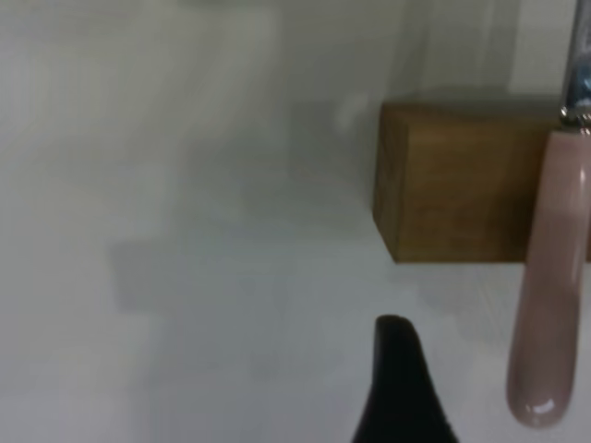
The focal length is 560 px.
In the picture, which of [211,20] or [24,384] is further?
[24,384]

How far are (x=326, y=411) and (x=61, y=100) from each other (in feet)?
0.401

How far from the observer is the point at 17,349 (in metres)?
0.171

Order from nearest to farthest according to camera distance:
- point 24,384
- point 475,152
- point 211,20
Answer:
point 475,152 → point 211,20 → point 24,384

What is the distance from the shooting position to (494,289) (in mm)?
172

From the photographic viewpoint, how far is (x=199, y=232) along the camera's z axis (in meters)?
0.160

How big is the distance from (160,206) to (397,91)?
7.1 cm

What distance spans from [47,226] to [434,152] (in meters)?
0.106

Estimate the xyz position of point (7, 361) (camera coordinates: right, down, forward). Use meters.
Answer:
(-0.089, 0.040, 0.173)

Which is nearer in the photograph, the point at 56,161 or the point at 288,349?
the point at 56,161

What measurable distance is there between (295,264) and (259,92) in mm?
50

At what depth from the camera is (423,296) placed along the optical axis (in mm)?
171

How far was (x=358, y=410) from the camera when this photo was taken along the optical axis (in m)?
0.187

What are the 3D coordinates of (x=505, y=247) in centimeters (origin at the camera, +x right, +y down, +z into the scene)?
(4.5, 0.4, 12.4)

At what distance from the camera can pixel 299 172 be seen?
0.509ft

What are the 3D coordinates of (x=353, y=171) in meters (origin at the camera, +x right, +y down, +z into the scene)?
(0.014, -0.016, 0.156)

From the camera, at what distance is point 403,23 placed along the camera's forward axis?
141mm

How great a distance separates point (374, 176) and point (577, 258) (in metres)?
0.061

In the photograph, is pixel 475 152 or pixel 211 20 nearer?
pixel 475 152

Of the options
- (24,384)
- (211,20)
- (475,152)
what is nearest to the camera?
(475,152)

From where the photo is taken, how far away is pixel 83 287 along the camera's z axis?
165 mm

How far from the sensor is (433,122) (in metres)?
0.119

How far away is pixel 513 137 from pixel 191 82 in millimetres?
79
